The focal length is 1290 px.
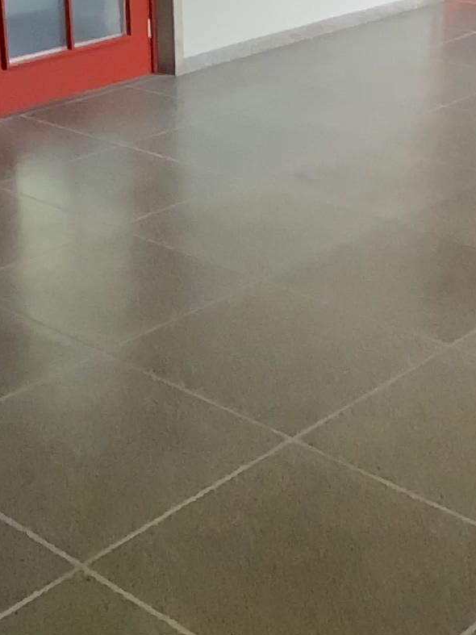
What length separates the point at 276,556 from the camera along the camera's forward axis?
2.71 meters

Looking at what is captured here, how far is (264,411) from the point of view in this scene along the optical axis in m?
3.27

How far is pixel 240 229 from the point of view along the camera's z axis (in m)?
4.38

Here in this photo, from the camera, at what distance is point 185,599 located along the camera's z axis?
259cm

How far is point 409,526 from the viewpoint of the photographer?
281 cm

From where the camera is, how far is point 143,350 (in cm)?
356

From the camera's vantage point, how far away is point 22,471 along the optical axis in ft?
9.85
